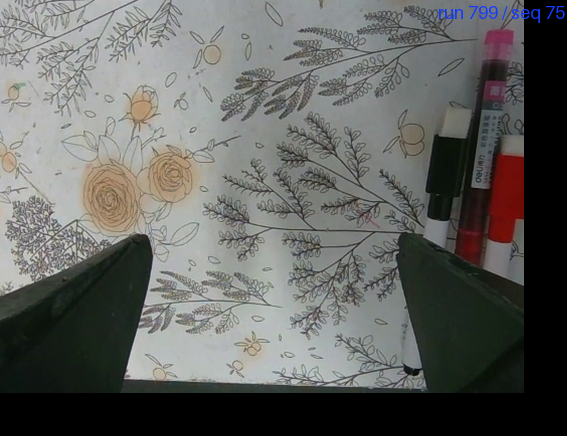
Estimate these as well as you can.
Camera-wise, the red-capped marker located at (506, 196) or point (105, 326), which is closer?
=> Point (105, 326) is closer.
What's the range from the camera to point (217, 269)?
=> Somewhere near 22cm.
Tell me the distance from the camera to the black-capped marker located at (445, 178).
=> Close to 17cm.
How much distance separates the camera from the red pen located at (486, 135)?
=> Around 16cm.
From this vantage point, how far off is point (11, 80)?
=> 26cm, roughly.
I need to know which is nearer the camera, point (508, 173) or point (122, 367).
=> Point (122, 367) sits closer.
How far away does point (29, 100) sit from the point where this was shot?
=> I'd say 25cm.
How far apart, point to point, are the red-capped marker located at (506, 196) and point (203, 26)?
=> roughly 15cm
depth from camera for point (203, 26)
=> Around 21cm.
